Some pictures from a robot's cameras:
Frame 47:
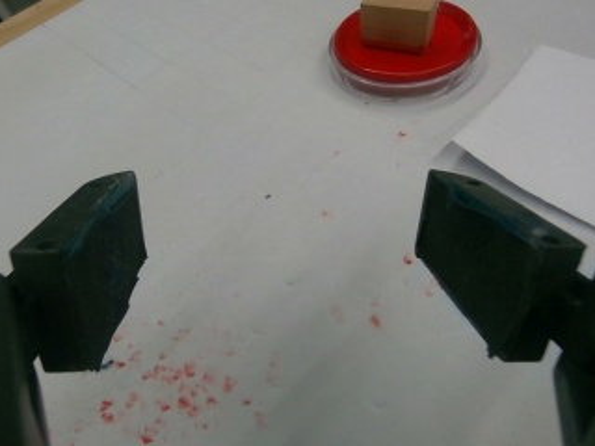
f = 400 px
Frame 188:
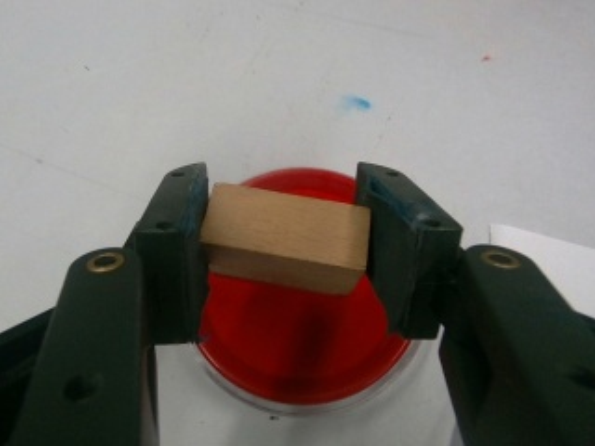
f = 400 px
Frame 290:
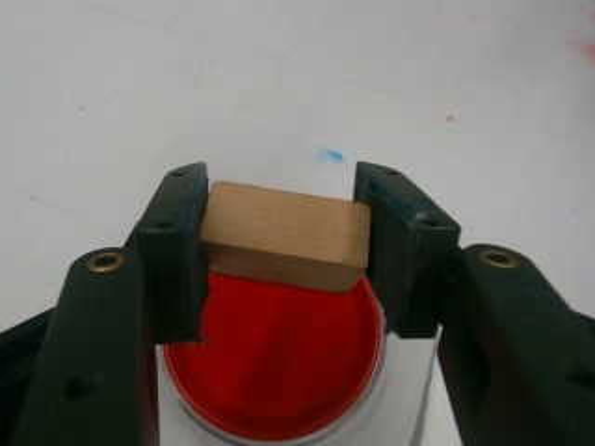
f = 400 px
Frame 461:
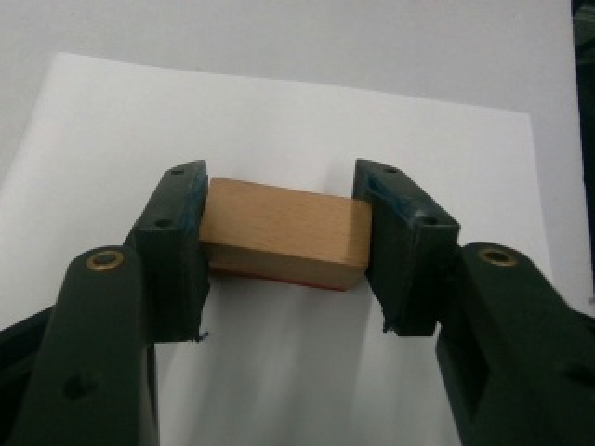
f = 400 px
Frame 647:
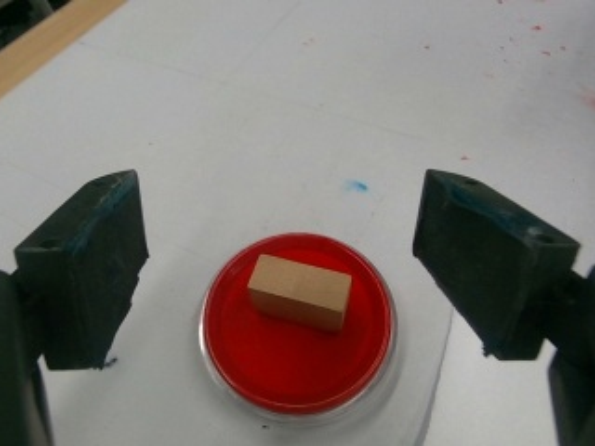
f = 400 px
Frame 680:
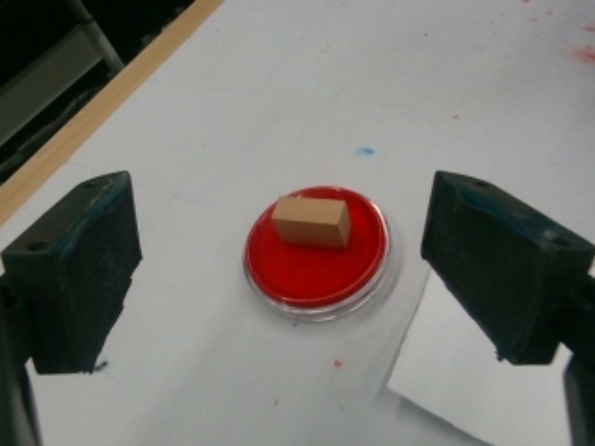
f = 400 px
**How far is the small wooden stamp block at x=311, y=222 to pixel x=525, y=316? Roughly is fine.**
about 0.12 m

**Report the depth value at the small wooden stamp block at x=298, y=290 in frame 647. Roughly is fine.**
about 0.14 m

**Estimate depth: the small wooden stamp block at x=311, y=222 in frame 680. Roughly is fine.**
about 0.20 m

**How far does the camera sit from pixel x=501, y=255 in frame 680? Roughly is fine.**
about 0.09 m

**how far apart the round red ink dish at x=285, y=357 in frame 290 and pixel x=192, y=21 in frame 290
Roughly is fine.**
about 0.19 m

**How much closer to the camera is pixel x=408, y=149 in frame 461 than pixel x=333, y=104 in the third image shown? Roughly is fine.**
0.08 m

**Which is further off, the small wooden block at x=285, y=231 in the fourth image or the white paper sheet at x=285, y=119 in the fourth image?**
the white paper sheet

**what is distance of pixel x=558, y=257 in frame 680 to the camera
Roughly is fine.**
about 0.08 m

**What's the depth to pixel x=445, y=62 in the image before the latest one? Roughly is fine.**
about 0.27 m

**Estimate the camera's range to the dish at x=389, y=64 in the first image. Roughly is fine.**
about 0.21 m

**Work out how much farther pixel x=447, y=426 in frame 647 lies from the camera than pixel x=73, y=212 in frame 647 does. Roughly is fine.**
about 0.07 m

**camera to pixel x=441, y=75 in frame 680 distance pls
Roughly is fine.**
about 0.29 m

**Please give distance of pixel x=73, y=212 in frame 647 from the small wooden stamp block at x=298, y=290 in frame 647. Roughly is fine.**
about 0.08 m

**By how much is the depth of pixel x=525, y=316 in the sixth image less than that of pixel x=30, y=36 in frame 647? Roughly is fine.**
0.28 m

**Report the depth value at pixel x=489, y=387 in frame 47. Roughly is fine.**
about 0.14 m

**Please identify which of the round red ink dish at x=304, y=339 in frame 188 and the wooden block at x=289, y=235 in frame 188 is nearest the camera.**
the wooden block

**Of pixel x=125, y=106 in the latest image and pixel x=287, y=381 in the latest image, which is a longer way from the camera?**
pixel x=125, y=106 in the latest image

